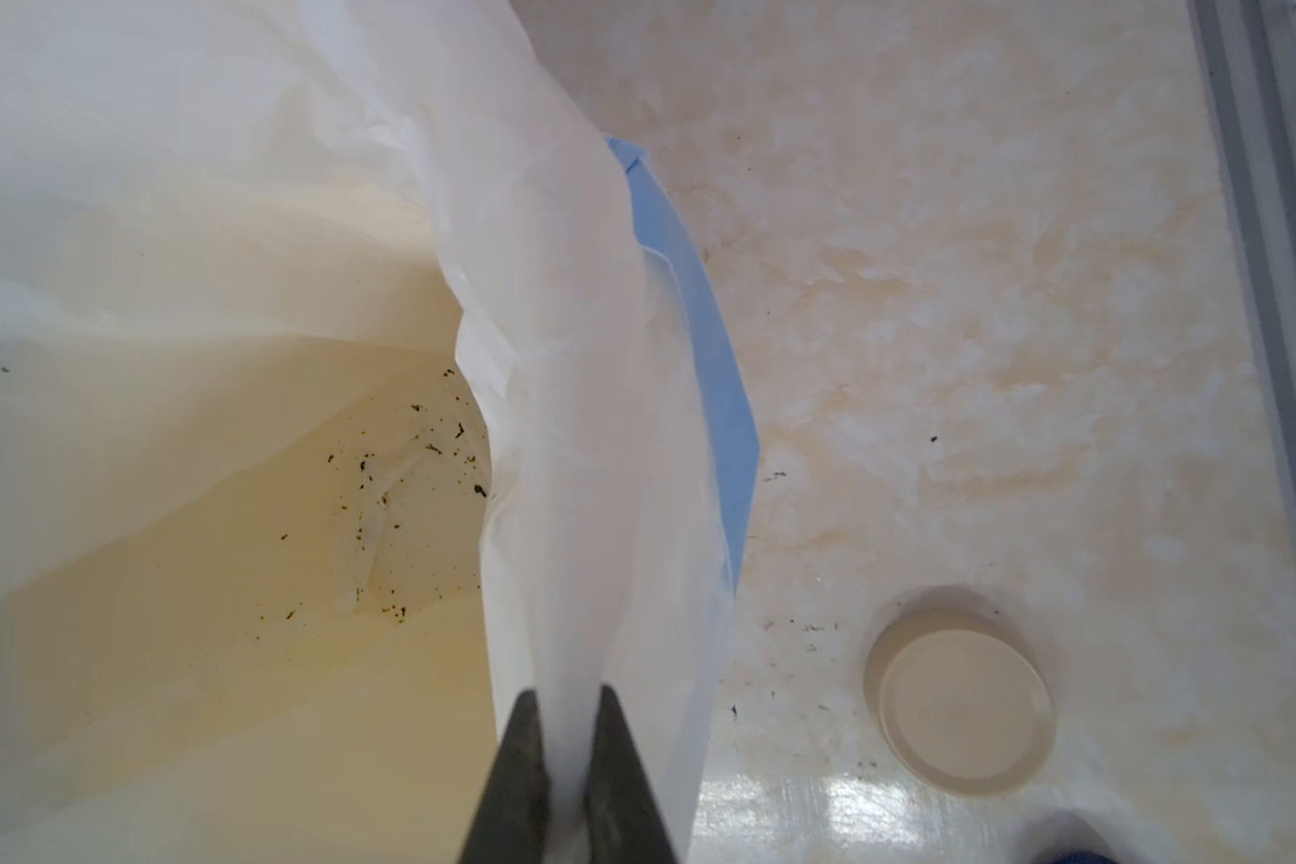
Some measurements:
Input: For my lab report, what is the width of the beige lid? Tell me briefly.
Output: 0.080 m wide.
